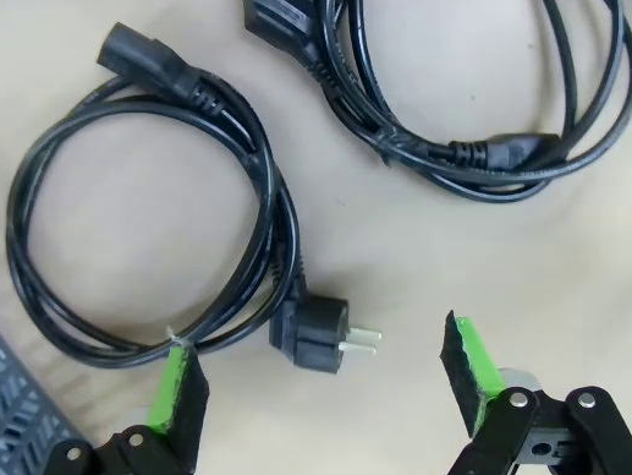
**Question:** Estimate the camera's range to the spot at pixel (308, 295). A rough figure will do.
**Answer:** Around 21cm

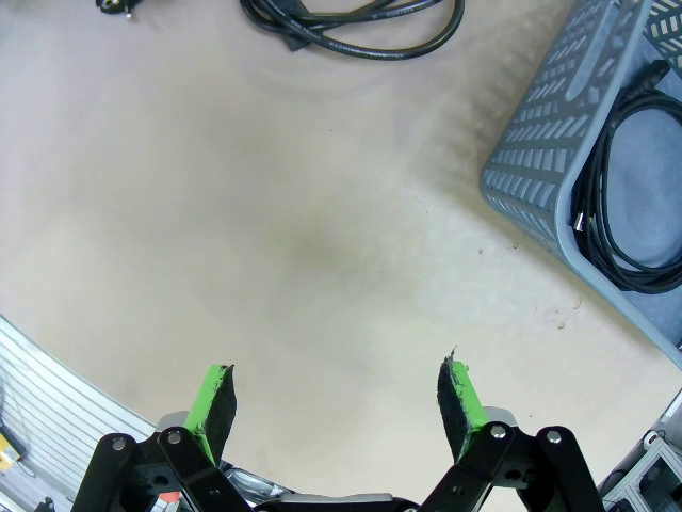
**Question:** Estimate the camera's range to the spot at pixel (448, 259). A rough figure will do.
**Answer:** Around 26cm

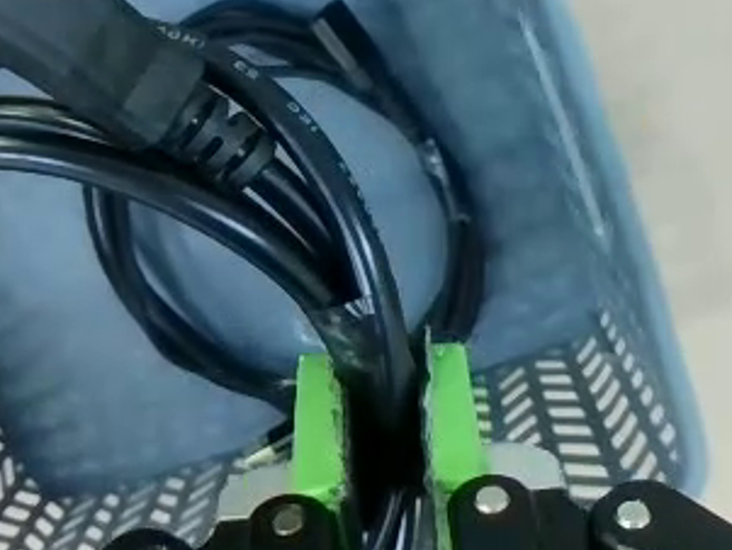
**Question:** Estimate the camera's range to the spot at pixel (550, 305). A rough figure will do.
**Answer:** Around 36cm

